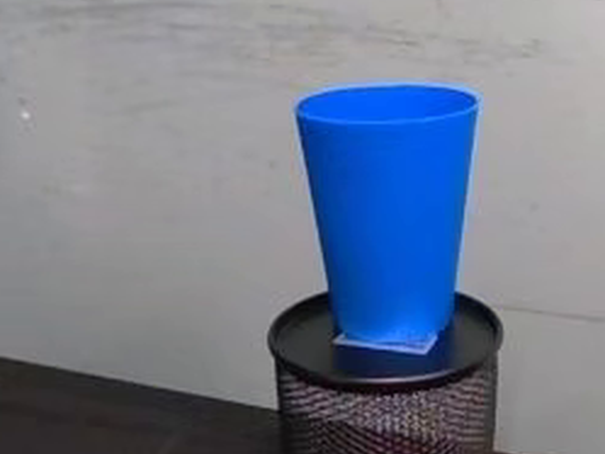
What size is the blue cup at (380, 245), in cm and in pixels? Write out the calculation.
Physical size ≈ 9.6 cm
Edges: (375, 344), (388, 87)
Size in pixels = √((388 − 375)² + (344 − 87)²) = 257 px
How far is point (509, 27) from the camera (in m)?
0.630
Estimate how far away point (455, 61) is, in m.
0.654
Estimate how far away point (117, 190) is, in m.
0.826
